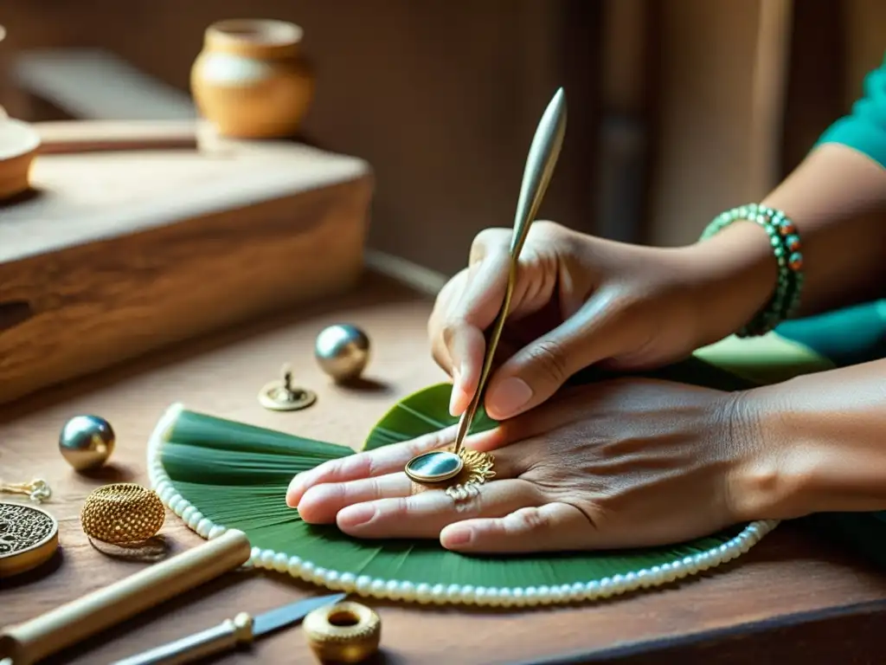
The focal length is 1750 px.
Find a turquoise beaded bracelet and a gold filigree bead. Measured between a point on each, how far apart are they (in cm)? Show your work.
Turquoise beaded bracelet: at (783, 258), depth ≈ 82.4 cm
Gold filigree bead: at (122, 513), depth ≈ 67.1 cm
Gap across the image ≈ 30.1 cm
Depth gap = 82.4 − 67.1 = 15.3 cm
Straight-line distance = √(gap across the image² + depth gap²) = √(30.1² + 15.3²) = 33.8 cm
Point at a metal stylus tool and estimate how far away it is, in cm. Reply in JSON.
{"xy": [522, 223], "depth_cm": 73.3}
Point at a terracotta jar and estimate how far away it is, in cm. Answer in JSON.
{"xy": [253, 79], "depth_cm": 98.6}
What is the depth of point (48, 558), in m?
0.665
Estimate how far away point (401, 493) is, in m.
0.692
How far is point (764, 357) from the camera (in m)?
0.841
